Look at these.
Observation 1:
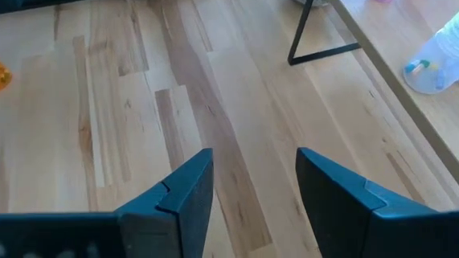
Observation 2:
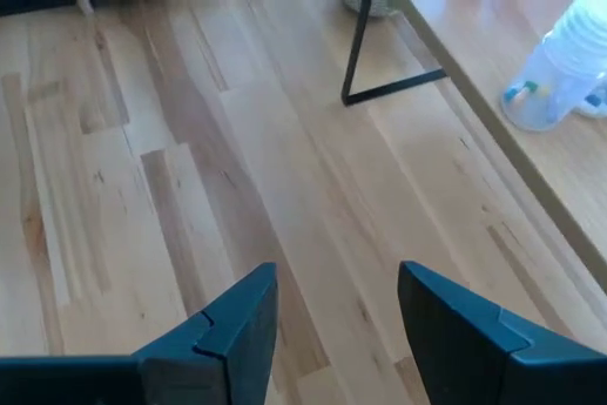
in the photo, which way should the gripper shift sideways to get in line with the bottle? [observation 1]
right

